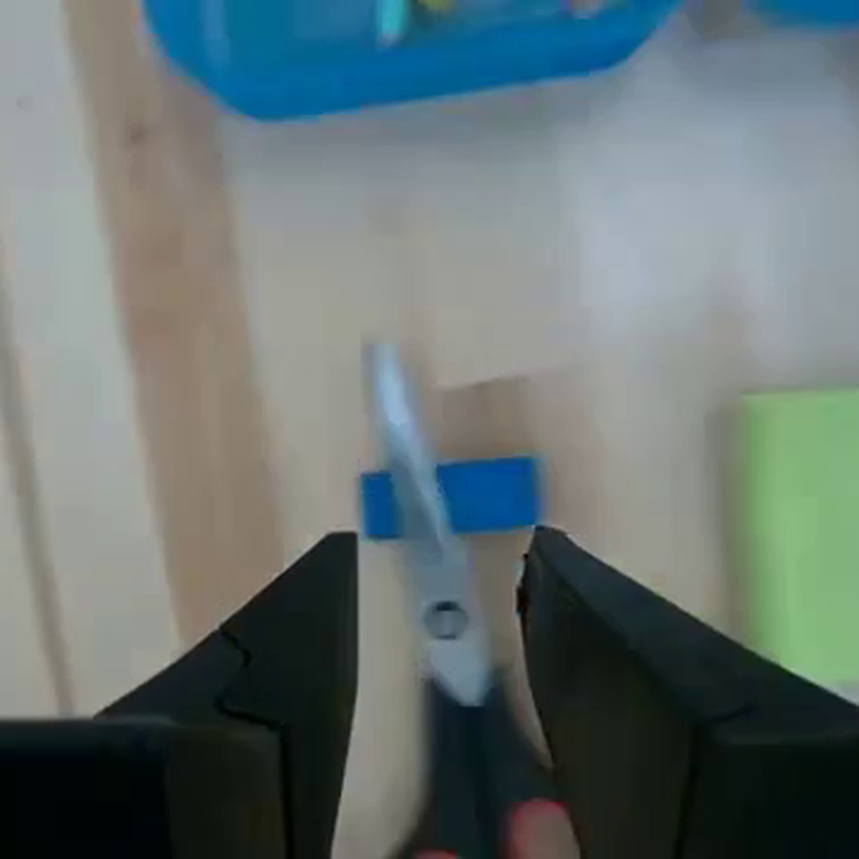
In the gripper frame, the vertical correction needed to align with the red-handled scissors at (430, 607) is 0.065 m down.
The fingertips would come level with the red-handled scissors at (430, 607) after a forward move of 0.089 m.
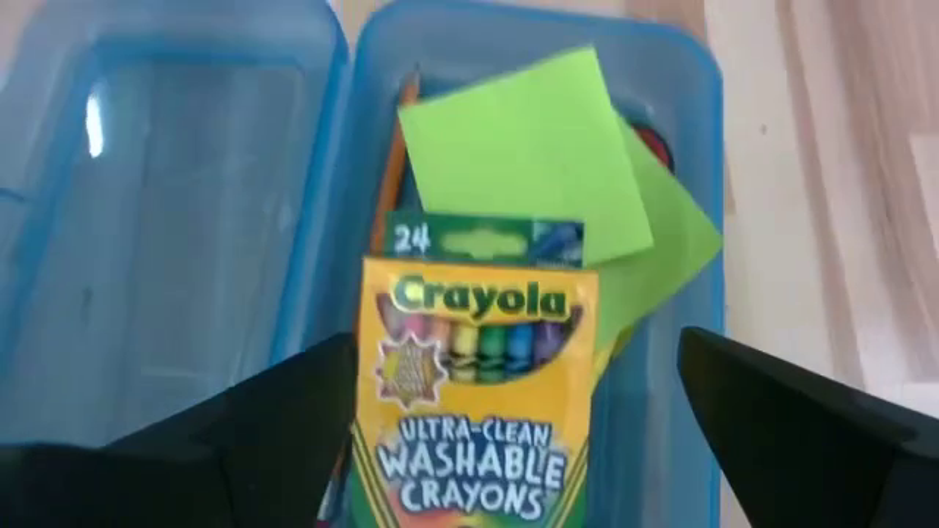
In the gripper frame, the vertical correction needed to align with the blue case at (694, 88) is 0.059 m up.
The fingertips would come level with the blue case at (694, 88) after a forward move of 0.094 m.
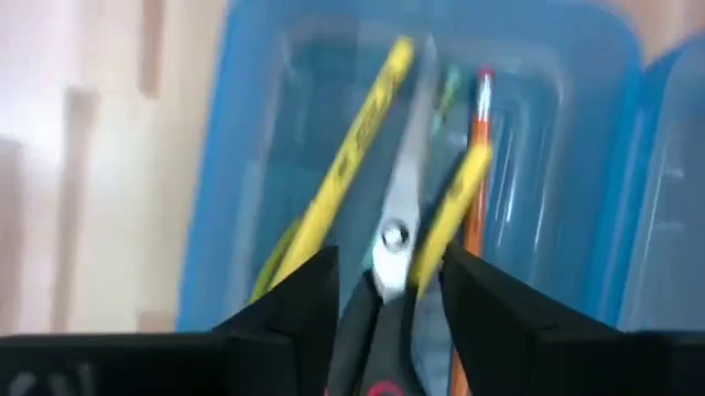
The fingertips would come level with the red-handled scissors at (393, 237) after a forward move of 0.015 m.
